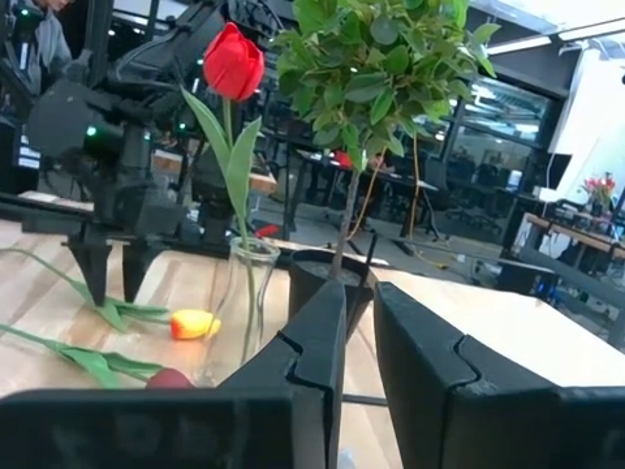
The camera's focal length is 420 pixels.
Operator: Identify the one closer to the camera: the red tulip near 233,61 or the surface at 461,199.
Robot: The red tulip near 233,61.
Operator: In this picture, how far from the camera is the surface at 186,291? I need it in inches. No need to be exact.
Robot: 24 inches.
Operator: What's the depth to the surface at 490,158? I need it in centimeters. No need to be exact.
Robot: 492 centimeters.
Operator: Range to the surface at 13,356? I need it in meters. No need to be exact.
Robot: 0.39 meters.
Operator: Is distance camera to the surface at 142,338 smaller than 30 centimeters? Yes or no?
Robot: No.
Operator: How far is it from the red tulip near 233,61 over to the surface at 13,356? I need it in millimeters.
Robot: 325 millimeters.
